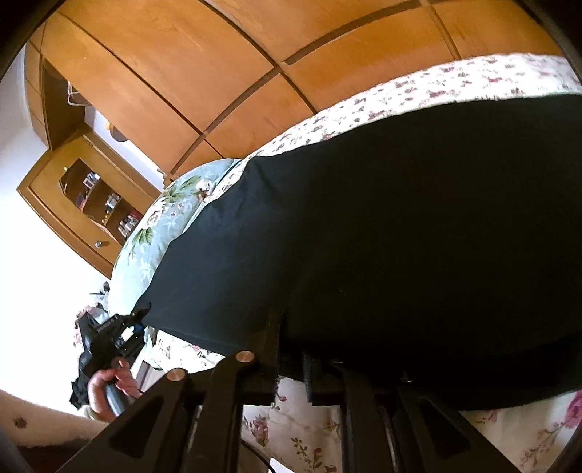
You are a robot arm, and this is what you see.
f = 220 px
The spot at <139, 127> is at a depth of 663 millimeters.
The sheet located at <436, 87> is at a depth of 203 millimeters.
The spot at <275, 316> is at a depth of 103 millimeters.
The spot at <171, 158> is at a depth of 792 millimeters.
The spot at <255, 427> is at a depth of 128 millimeters.
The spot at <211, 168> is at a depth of 659 millimeters.
